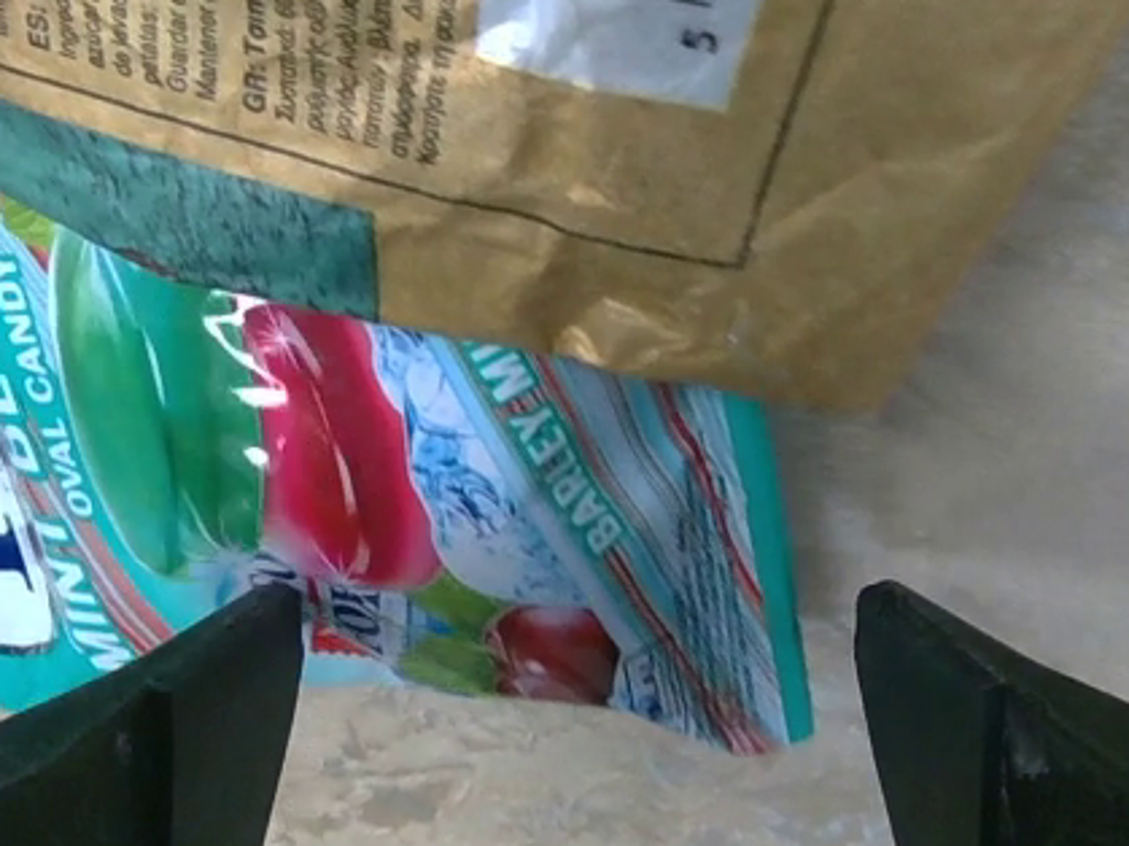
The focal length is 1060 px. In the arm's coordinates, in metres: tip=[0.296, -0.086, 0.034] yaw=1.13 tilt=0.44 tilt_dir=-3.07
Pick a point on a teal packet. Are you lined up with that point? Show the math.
Teal packet: pixel (189, 424)
Where the gripper would land: (575, 603)
Error right in the picture ≈ -0.044 m
Error up in the picture ≈ 0.031 m
Picture right, in the arm's axes = (cos(yaw), sin(yaw)) = (cos(1.13), sin(1.13)) = (0.427, 0.904)
Picture up, in the arm's axes = (-sin(yaw), cos(yaw)) = (-0.904, 0.427)
Move = error right * picture right + error up * picture up = -0.044 * (0.427, 0.904) + 0.031 * (-0.904, 0.427) = (-0.047, -0.027) m
Goal = tip + move = (0.296, -0.086) + (-0.047, -0.027) = (0.249, -0.113) m
Length of the move = sqrt((-0.047)^2 + (-0.027)^2) = 0.054 m
Lined up (within 0.02 m)? 0.054 >= 0.02, so no
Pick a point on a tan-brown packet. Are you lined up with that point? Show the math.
Tan-brown packet: pixel (513, 74)
Where the gripper would land: (575, 603)
Error right in the picture ≈ 0.002 m
Error up in the picture ≈ 0.074 m
Picture right, in the arm's axes = (cos(yaw), sin(yaw)) = (cos(1.13), sin(1.13)) = (0.427, 0.904)
Picture up, in the arm's axes = (-sin(yaw), cos(yaw)) = (-0.904, 0.427)
Move = error right * picture right + error up * picture up = 0.002 * (0.427, 0.904) + 0.074 * (-0.904, 0.427) = (-0.066, 0.033) m
Goal = tip + move = (0.296, -0.086) + (-0.066, 0.033) = (0.230, -0.053) m
Length of the move = sqrt((-0.066)^2 + 0.033^2) = 0.074 m
Lined up (within 0.02 m)? 0.074 >= 0.02, so no
